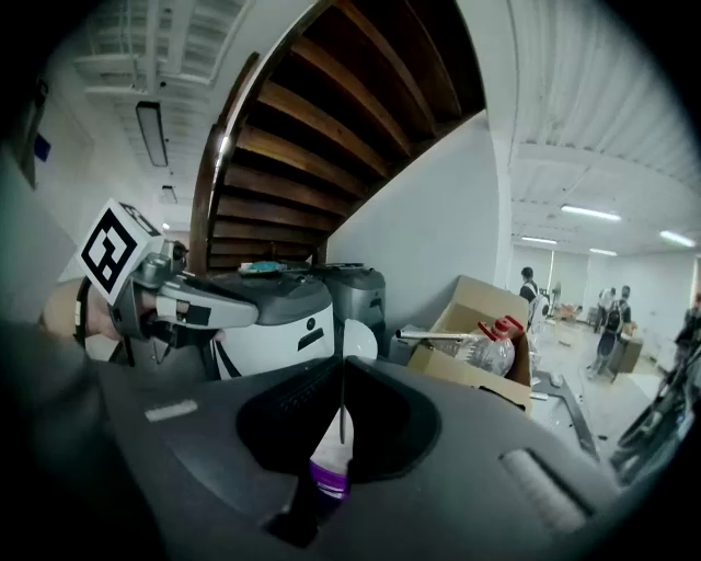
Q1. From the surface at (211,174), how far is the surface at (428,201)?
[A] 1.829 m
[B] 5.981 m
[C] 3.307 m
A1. [A] 1.829 m

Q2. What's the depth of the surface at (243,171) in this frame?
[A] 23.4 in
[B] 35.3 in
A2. [B] 35.3 in

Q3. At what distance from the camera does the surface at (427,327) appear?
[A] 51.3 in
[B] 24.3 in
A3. [A] 51.3 in

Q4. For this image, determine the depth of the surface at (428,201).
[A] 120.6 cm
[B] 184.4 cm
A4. [A] 120.6 cm

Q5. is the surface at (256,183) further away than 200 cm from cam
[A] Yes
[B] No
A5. [B] No

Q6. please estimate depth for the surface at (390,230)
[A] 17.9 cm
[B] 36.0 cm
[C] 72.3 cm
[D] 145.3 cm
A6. [D] 145.3 cm

